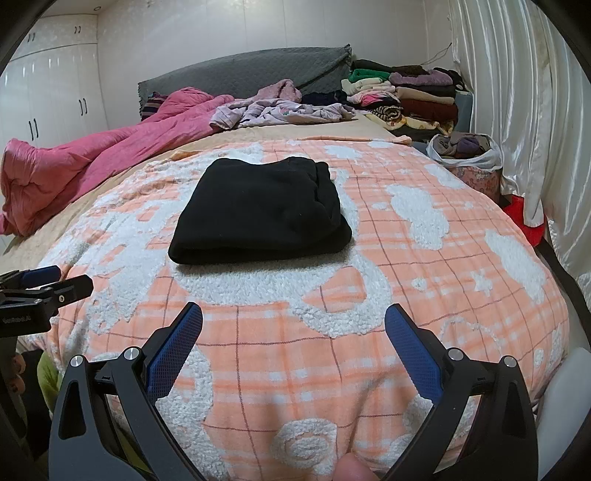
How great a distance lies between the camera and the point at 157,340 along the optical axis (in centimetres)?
7.2

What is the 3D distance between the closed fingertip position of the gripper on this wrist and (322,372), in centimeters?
7.1

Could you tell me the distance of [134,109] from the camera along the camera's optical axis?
5.962 ft

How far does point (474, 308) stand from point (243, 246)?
0.828ft

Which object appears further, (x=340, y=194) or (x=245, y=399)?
(x=340, y=194)

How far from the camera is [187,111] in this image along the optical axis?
1054 mm

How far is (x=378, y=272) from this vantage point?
0.219 meters

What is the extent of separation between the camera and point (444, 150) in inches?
44.60

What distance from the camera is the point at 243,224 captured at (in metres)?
0.237

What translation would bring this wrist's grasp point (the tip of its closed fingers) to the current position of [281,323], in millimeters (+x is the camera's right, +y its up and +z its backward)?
(-12, -34, -60)

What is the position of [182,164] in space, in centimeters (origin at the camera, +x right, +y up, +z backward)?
(-31.8, 22.3, -56.6)

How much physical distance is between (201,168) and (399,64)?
2.341m

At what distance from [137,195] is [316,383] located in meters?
0.525

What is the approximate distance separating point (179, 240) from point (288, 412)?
0.647 feet

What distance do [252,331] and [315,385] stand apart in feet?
0.233

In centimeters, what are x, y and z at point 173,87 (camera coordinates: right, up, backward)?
(-118.2, 152.3, -160.0)

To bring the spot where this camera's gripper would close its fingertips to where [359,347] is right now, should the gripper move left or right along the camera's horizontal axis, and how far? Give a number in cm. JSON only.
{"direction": "right", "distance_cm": 5.2}

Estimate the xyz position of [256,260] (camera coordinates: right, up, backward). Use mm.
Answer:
(-41, -19, -246)

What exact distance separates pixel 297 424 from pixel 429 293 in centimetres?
16.8

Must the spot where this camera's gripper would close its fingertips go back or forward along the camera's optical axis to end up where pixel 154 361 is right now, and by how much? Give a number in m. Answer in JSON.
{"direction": "back", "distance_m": 0.068}

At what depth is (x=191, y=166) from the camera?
21.96 inches

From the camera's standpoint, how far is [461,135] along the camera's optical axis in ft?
3.637

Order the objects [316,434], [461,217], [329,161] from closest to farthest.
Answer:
[316,434]
[461,217]
[329,161]

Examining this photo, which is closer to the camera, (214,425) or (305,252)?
(214,425)

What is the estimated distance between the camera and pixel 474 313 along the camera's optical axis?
0.168 meters

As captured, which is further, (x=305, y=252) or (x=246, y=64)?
(x=246, y=64)

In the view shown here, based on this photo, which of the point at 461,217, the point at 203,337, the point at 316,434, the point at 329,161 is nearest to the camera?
the point at 316,434
